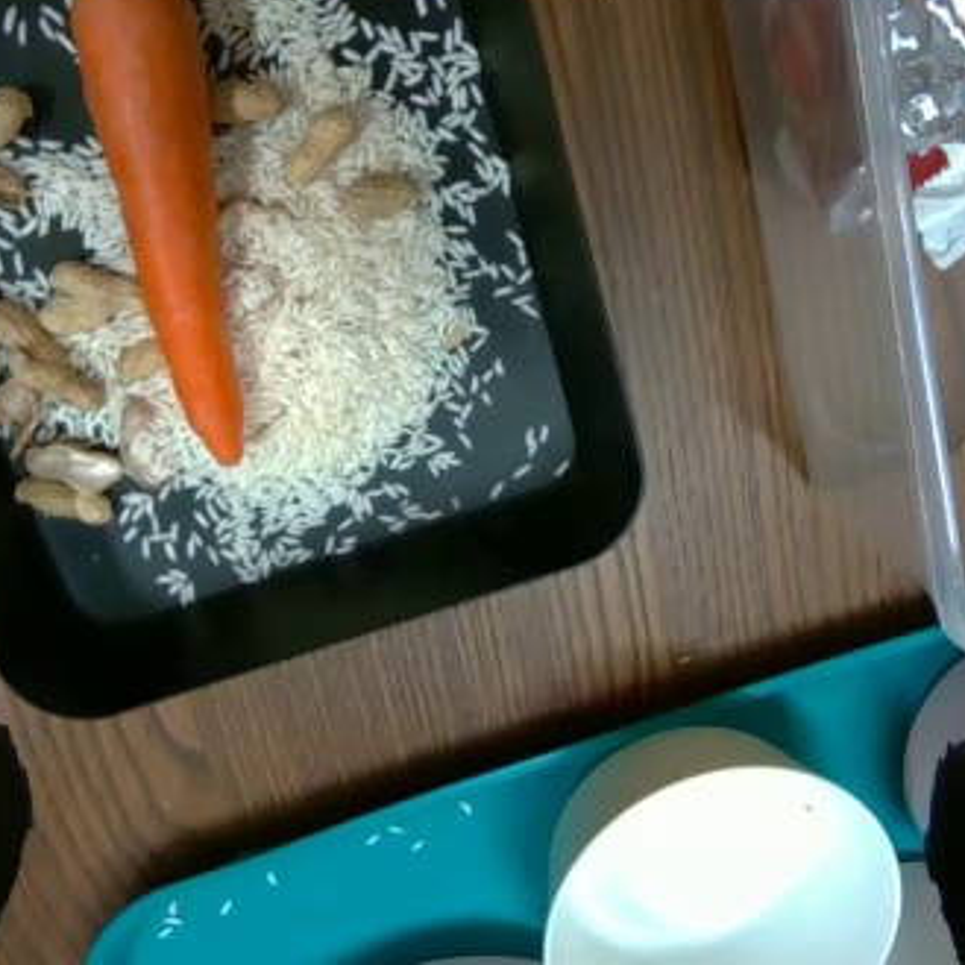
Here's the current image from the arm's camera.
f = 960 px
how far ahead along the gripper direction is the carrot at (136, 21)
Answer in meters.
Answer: ~0.177 meters.
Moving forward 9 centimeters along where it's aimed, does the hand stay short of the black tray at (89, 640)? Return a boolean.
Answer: True
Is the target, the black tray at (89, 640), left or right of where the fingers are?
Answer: Left.
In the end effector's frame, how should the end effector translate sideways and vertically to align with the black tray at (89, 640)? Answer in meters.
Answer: Left: 0.120 meters, down: 0.111 meters.
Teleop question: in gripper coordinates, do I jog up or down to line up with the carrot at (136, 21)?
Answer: Up.
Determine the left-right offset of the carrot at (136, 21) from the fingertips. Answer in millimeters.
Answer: Left: 83 millimeters.
